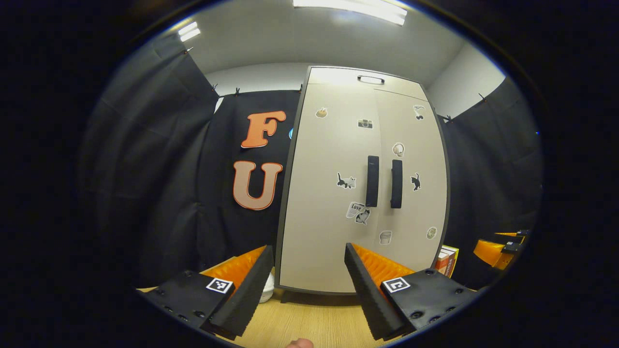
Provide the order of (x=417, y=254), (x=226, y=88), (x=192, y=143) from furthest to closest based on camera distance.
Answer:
(x=226, y=88), (x=192, y=143), (x=417, y=254)

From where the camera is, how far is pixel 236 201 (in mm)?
929

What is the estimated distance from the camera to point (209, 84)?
908mm

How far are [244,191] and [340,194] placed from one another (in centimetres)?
72.4

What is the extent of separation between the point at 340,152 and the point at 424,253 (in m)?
0.450

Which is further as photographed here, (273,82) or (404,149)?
(273,82)

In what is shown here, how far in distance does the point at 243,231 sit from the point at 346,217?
0.809 m

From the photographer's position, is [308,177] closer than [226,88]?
Yes

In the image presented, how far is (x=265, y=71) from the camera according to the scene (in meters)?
1.242

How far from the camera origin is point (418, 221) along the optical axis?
0.353m

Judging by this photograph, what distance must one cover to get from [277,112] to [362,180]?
94.1 centimetres

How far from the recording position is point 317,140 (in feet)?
1.467

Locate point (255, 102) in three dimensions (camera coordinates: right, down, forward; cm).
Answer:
(-45.3, -71.2, 111.1)

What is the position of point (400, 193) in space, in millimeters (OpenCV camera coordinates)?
(228, 46, 338)

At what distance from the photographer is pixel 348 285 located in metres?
0.339

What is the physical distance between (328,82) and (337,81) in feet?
0.118

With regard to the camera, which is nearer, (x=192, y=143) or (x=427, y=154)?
(x=427, y=154)

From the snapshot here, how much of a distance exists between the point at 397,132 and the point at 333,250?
0.442m

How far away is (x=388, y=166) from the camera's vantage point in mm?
395

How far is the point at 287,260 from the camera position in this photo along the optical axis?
381mm

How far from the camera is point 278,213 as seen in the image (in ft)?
2.949

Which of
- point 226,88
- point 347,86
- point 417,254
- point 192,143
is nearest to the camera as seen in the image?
point 417,254

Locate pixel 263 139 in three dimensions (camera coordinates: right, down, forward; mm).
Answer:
(-311, -287, 996)
